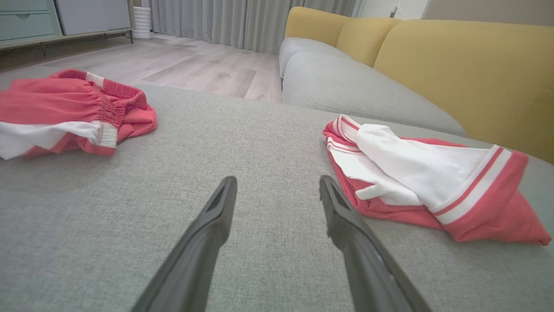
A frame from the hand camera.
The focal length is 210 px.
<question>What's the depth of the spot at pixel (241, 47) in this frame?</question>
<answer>324.1 centimeters</answer>
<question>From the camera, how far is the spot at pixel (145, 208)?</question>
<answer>17.2 centimeters</answer>
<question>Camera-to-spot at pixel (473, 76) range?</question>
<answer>71.8 centimeters</answer>
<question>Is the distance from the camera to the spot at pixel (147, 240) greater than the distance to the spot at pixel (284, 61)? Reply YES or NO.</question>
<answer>NO</answer>
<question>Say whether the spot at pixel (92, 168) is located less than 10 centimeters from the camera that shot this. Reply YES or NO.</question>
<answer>NO</answer>
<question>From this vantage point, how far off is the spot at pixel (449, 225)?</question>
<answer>18.7 centimeters</answer>
